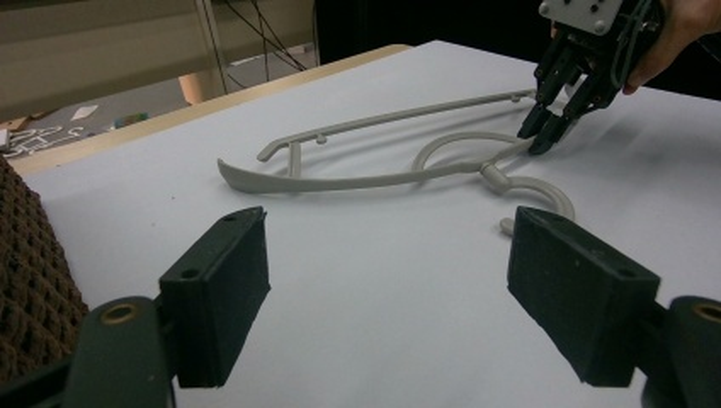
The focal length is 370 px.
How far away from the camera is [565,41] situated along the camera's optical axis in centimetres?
32.8

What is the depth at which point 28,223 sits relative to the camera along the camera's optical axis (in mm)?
231

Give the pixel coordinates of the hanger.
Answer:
[366,181]

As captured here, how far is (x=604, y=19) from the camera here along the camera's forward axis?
277 mm

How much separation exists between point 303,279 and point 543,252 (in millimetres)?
179

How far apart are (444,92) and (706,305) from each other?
452 mm

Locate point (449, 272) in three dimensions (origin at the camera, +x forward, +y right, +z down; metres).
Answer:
(0.245, 0.059, 0.046)

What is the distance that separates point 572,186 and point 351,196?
19.1cm

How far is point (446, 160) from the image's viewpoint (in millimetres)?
352

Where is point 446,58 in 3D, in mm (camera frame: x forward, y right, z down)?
(585, 136, -232)

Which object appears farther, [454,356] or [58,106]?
[58,106]

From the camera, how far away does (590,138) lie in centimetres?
37.9

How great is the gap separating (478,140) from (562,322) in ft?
1.057

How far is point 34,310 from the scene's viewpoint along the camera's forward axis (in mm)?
157

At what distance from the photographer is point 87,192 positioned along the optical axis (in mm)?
329

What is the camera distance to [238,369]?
197mm

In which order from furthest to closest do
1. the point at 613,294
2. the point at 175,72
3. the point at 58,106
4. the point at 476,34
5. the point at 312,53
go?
the point at 312,53, the point at 175,72, the point at 58,106, the point at 476,34, the point at 613,294

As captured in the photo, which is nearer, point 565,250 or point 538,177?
point 565,250
